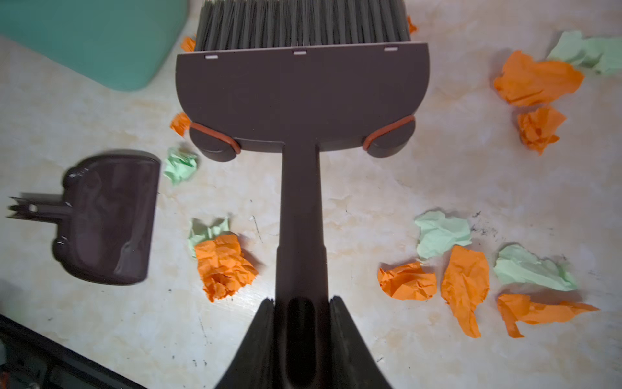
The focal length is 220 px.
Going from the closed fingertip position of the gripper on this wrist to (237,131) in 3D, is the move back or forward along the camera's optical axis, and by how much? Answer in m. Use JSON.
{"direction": "forward", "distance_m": 0.019}

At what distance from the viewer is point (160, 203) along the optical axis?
1.014ft

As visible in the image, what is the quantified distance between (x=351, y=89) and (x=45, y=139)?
505 mm

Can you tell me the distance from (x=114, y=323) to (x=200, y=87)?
1.164 feet

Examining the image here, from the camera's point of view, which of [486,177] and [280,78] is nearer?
[280,78]

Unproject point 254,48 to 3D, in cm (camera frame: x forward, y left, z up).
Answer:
(13.1, 2.8, 7.6)

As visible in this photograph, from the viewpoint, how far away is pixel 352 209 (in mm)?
266

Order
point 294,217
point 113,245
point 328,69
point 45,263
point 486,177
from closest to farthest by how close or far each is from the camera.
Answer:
point 294,217 → point 328,69 → point 486,177 → point 113,245 → point 45,263

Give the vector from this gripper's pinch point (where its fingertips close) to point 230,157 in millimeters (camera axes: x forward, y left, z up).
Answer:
(25, 38, 65)

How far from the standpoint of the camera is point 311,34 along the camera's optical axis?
0.137m

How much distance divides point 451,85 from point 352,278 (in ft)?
0.814

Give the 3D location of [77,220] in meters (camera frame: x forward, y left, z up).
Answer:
(0.322, 0.331, -0.050)

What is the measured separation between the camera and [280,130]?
112mm

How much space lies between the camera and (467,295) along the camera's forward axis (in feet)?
0.708

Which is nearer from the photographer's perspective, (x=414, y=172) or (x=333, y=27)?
(x=333, y=27)

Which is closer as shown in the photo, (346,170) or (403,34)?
(403,34)

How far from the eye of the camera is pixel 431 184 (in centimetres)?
25.5

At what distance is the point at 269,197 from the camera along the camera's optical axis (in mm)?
284

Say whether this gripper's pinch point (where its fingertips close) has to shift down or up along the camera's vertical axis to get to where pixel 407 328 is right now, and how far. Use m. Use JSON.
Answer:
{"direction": "down", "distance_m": 0.100}

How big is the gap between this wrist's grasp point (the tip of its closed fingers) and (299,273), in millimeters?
19

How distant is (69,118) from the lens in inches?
13.83

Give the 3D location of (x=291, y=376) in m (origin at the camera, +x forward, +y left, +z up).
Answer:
(0.072, 0.004, -0.059)

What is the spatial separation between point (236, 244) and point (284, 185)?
19.9 cm

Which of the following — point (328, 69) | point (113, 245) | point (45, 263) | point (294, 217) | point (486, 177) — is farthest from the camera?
point (45, 263)

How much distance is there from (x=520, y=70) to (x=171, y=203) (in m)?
0.448

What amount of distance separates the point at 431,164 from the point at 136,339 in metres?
0.437

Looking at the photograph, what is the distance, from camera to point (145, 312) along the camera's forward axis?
0.970ft
